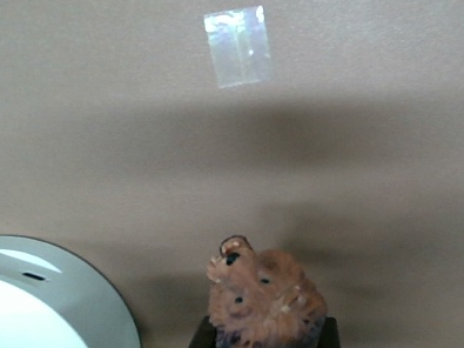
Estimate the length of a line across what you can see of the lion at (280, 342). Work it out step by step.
True size ~ 3.1 cm
Opposite edges: (216, 342), (317, 342)
Size in pixels = 317 - 216 = 101 px
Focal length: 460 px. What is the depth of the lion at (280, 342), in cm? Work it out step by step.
Depth = focal length * true size / size in pixels = 460 * 3.1 / 101 = 14.1 cm
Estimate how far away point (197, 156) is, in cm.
19.5
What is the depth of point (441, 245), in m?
0.201
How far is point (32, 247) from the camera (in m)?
0.201
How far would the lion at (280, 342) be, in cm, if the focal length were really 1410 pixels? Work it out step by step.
Depth = focal length * true size / size in pixels = 1410 * 3.1 / 101 = 43.3 cm
